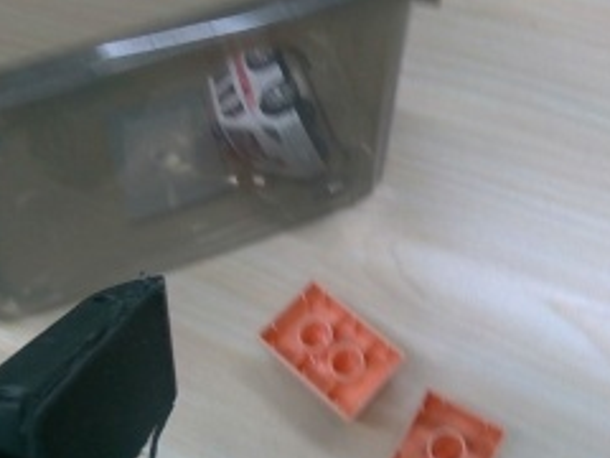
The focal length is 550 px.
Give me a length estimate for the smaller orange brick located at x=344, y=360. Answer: 5 centimetres
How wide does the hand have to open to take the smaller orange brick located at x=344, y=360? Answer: 3 centimetres
